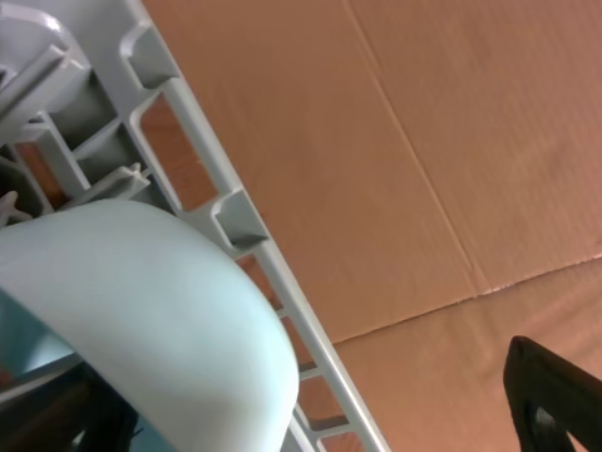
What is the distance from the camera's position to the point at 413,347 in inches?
14.71

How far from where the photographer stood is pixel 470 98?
11.52 inches

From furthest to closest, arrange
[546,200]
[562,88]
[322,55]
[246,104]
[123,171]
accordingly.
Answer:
1. [246,104]
2. [322,55]
3. [546,200]
4. [562,88]
5. [123,171]

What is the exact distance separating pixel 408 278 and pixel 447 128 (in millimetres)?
131

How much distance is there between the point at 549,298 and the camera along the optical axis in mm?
316

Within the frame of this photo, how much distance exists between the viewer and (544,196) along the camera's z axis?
0.29 metres

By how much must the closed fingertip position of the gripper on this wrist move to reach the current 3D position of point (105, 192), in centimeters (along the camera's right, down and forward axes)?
(-8.9, -4.9, 8.4)

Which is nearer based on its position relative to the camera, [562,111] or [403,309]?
[562,111]

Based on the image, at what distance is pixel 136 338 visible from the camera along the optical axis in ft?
0.26

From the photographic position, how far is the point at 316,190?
0.36m

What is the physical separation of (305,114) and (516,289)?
0.23m

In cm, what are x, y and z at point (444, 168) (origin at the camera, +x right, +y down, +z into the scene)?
(11.4, -4.5, 31.5)

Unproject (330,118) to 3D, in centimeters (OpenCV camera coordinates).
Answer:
(2.5, -8.9, 33.6)

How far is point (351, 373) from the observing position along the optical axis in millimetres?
408

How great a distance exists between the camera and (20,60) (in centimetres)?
22.1

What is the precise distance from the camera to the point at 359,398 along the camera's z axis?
0.774ft

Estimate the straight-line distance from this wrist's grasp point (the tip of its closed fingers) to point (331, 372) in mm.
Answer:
146

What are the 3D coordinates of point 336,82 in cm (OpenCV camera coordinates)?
(2.9, -11.5, 32.5)

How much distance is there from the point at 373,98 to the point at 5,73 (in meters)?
0.23

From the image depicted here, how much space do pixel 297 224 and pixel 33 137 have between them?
0.693ft

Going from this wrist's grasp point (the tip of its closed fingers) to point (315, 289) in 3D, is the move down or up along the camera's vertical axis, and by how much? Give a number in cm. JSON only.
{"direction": "down", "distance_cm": 2.6}

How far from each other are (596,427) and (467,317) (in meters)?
0.30

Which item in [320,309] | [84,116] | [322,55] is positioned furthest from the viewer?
[320,309]

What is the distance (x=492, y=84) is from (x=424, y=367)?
0.831ft

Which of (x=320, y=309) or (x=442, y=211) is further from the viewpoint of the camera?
(x=320, y=309)

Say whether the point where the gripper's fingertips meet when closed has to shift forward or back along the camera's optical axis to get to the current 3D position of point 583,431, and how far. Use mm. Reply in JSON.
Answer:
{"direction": "back", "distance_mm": 30}

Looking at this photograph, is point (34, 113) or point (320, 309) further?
point (320, 309)
